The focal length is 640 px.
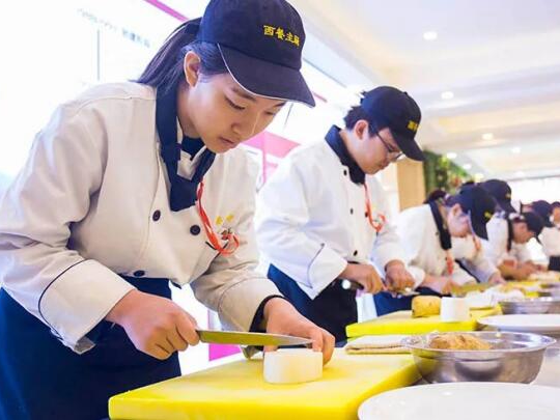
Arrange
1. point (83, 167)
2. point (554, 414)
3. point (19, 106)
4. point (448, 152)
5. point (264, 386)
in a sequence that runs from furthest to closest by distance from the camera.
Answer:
point (448, 152), point (19, 106), point (83, 167), point (264, 386), point (554, 414)

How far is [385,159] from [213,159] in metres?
1.31

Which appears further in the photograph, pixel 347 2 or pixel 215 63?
pixel 347 2

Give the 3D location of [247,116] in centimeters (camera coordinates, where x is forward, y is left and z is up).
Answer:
(125, 6, 18)

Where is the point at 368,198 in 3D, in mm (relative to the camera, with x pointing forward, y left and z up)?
(2740, -383, 49)

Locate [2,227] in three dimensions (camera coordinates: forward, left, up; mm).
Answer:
(1108, 480, -31)

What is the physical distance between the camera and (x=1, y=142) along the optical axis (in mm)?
2371

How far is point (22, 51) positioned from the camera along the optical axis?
2.49 metres

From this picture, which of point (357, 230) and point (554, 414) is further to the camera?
point (357, 230)

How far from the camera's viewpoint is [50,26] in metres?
2.64

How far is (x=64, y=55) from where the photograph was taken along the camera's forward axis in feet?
8.92

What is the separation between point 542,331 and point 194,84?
102 cm

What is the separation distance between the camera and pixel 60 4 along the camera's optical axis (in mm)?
2709

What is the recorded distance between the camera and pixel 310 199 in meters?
2.48

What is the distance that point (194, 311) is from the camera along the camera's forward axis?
363cm

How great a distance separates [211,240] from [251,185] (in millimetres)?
193

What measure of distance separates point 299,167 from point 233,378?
1.52m

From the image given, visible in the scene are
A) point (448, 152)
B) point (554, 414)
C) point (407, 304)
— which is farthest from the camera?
point (448, 152)

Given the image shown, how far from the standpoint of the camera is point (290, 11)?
125 centimetres

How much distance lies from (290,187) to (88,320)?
1.44 m

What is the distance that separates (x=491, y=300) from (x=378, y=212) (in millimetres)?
839

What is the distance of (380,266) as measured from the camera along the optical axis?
2.88 metres

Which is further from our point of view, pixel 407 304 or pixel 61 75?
pixel 407 304
